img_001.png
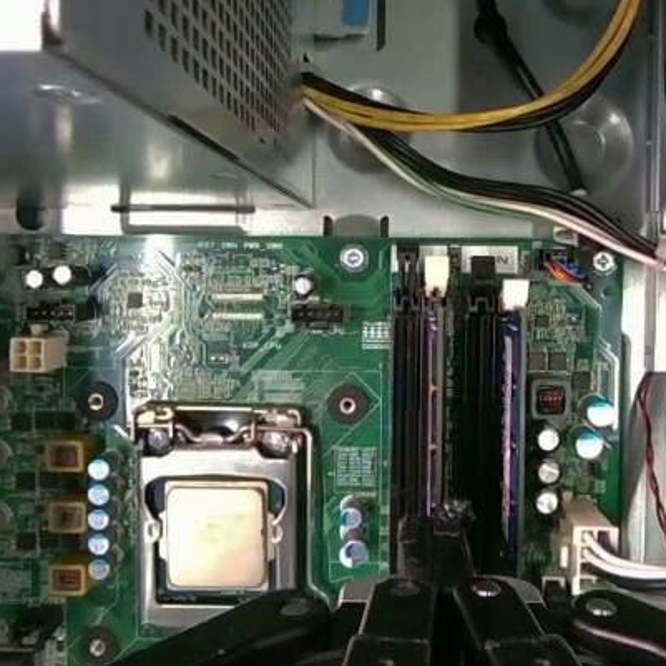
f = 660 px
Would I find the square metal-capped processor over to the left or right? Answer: left
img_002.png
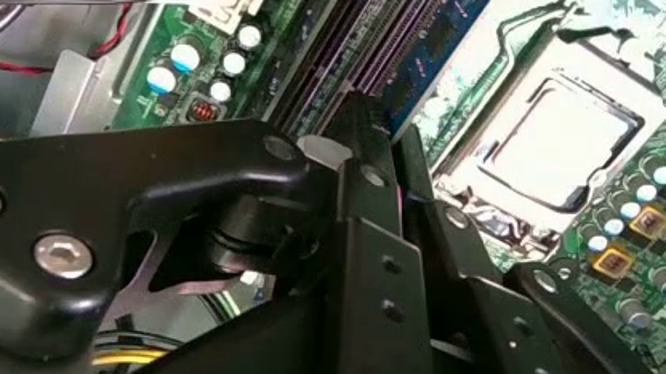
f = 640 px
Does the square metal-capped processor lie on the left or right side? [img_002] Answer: right
